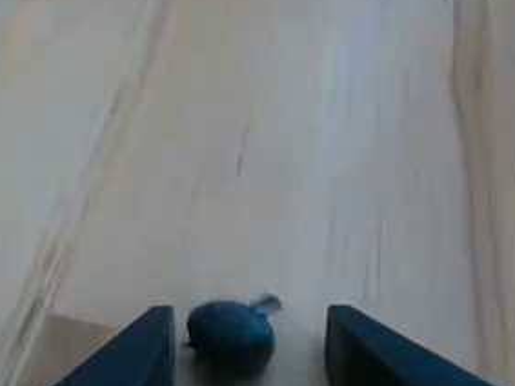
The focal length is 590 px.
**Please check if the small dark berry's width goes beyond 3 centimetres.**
no

